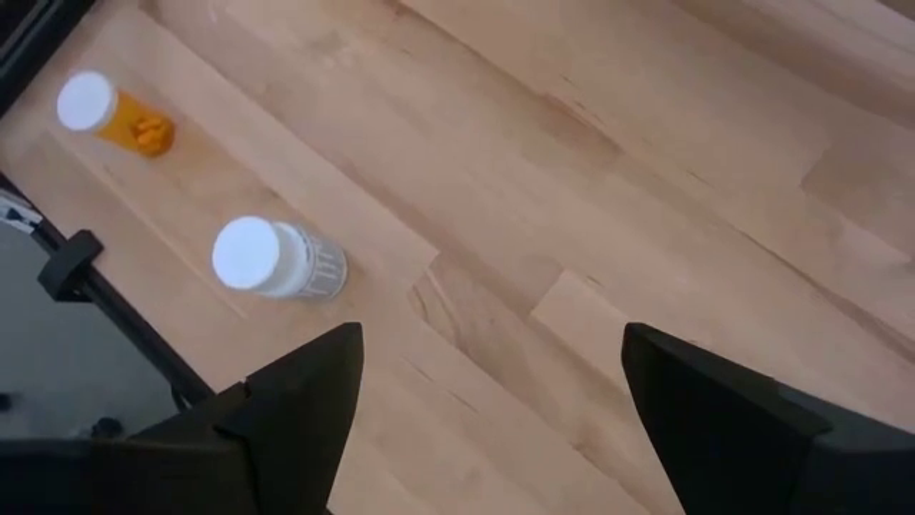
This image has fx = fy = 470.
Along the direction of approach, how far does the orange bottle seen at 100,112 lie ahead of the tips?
25.5 cm.
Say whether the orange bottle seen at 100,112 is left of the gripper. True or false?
True.
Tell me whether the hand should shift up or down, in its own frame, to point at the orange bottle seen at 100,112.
Up.
